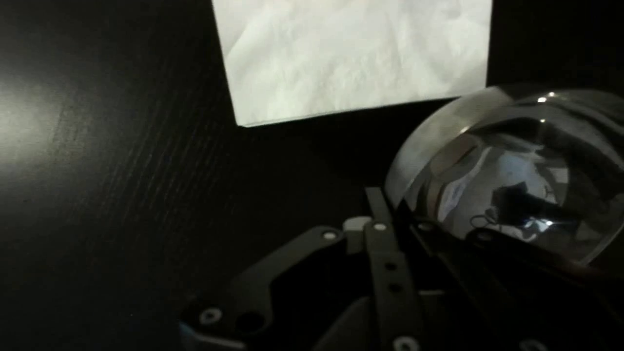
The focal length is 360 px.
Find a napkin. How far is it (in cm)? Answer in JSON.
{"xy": [325, 56], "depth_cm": 22.0}
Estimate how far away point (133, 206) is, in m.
0.24
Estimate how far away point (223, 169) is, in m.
0.24
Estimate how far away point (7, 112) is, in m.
0.20
